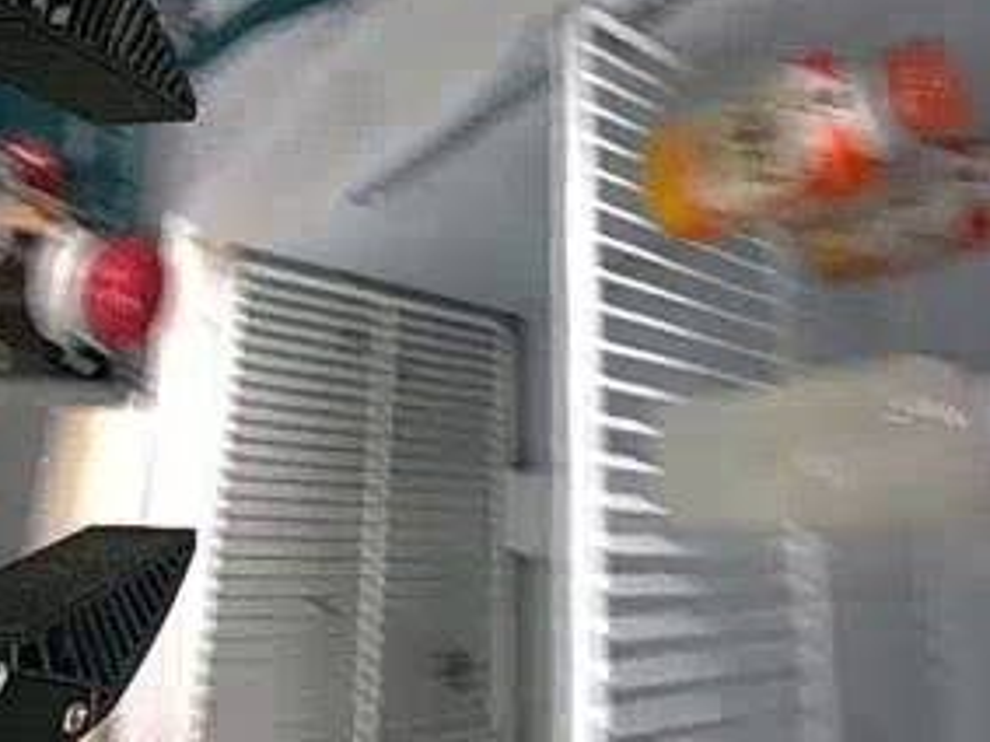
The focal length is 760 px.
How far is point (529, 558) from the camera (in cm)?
84.3
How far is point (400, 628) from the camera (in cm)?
76.0
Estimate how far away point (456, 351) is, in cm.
87.0
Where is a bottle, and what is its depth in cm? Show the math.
Location: (778, 155)
Endpoints: (773, 72), (835, 209)
Size in the image = √((835 - 773)² + (209 - 72)²) = 150 px
Physical size ≈ 6.6 cm
Distance = focal length · physical size / size in the image = 760 · 6.6 / 150 = 33.4 cm
